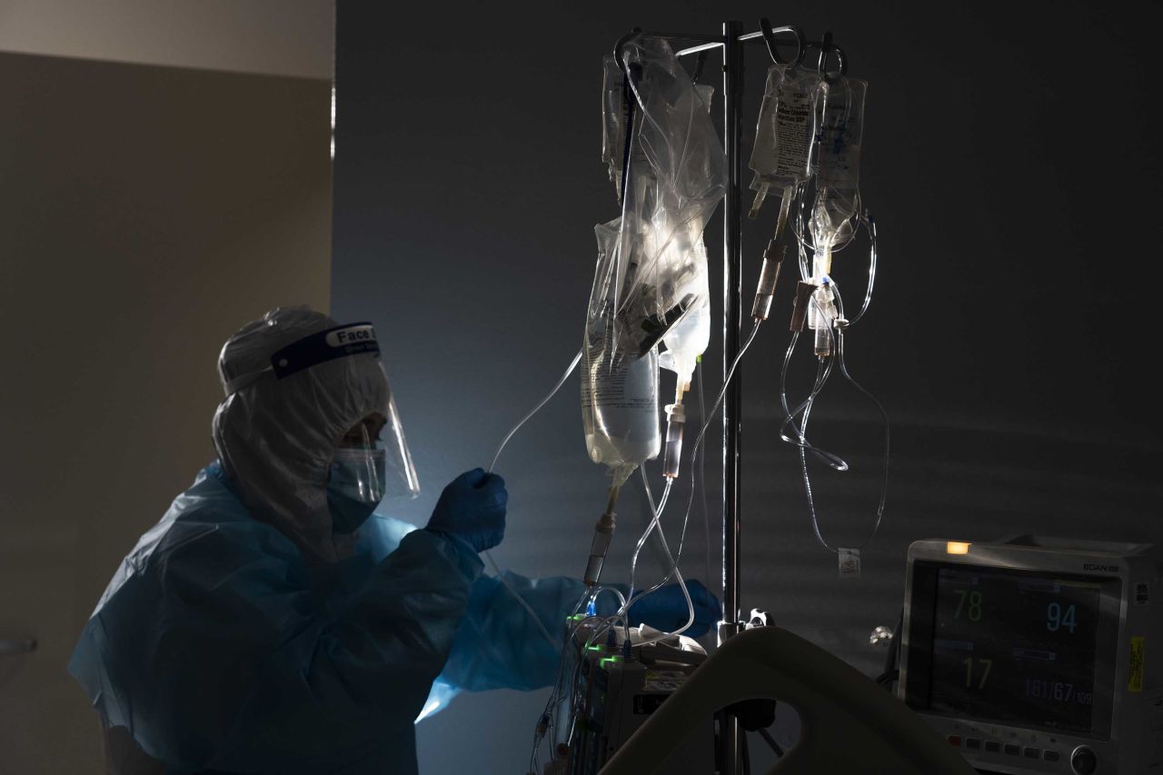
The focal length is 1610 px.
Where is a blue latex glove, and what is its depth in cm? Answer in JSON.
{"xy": [676, 609], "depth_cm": 187.4}
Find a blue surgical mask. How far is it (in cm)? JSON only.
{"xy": [355, 487], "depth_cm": 190.8}
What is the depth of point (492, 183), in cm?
204.6
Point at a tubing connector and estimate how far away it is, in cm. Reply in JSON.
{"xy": [601, 540], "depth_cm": 161.4}
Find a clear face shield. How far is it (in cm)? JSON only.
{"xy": [366, 439], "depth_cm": 191.0}
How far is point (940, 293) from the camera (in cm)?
187.8
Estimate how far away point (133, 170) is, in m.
2.339
